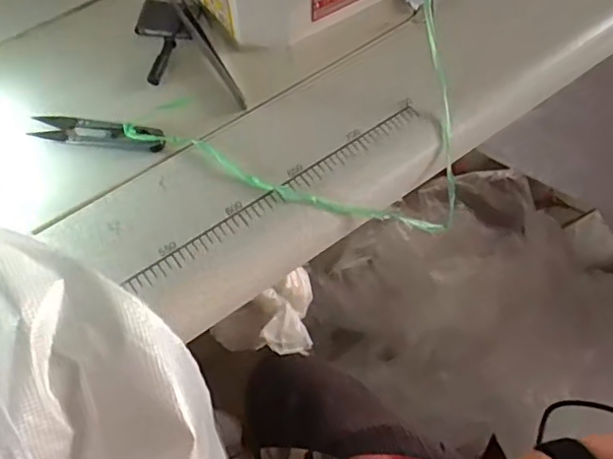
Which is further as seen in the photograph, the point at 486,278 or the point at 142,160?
the point at 486,278

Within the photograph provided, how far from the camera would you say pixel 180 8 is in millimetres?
455

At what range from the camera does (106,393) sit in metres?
0.33

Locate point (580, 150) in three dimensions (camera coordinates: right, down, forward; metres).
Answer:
(0.329, -0.095, 0.699)

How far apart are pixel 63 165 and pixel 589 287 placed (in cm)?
64.8

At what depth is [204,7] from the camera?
0.46 metres

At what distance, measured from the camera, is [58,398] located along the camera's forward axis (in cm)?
32.8

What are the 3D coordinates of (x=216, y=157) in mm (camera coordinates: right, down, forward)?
(-61, -48, 392)

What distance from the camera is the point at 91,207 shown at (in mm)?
377

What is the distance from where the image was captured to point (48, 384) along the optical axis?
0.32m

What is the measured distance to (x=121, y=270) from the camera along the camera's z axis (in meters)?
0.35

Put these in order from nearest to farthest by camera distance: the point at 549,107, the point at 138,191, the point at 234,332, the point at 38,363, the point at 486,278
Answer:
the point at 38,363 < the point at 138,191 < the point at 234,332 < the point at 549,107 < the point at 486,278

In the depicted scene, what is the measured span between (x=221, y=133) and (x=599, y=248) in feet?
2.38

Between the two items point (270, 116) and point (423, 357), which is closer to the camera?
point (270, 116)

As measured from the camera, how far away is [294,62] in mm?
444

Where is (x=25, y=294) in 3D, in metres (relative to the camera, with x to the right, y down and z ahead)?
(-0.155, 0.036, 0.321)

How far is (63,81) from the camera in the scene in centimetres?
43.6

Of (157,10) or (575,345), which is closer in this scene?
(157,10)

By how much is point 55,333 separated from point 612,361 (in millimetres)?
670

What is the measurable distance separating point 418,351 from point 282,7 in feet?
1.80

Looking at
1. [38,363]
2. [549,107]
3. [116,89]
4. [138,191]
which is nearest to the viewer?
[38,363]

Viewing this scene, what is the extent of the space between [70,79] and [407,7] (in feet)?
0.88

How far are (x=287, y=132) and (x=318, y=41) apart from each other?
0.09 metres
